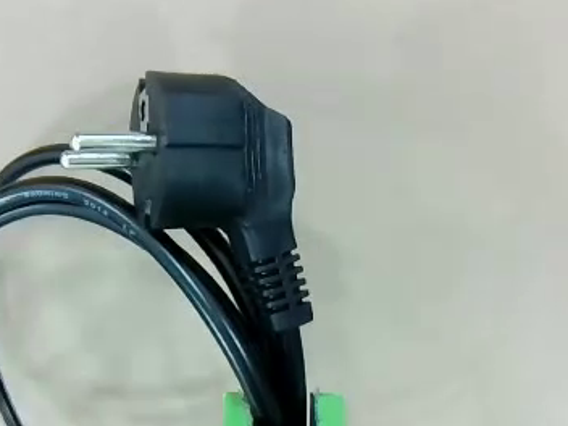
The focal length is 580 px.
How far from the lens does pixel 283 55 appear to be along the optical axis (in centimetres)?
20.3

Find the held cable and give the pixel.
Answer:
[276,375]

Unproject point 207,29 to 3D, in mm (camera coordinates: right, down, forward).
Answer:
(-27, -66, 200)

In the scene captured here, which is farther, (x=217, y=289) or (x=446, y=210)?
(x=446, y=210)

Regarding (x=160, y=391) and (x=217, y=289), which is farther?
(x=160, y=391)

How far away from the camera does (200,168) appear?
13.4cm

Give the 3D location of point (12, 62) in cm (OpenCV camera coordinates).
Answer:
(-10.2, -6.0, 20.1)

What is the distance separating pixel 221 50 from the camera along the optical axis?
202 millimetres

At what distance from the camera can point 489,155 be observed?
0.694 ft

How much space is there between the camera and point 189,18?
19.9cm

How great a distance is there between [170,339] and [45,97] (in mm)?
107

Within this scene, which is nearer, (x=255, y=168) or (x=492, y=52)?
(x=255, y=168)

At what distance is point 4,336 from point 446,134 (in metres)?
0.197

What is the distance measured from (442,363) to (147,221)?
0.481 ft

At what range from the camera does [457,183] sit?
0.700 ft

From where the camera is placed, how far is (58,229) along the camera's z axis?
0.707ft

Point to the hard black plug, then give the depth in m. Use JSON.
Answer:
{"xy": [215, 149], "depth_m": 0.134}

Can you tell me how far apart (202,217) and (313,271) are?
9.1cm

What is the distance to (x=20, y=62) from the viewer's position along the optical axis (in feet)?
0.659
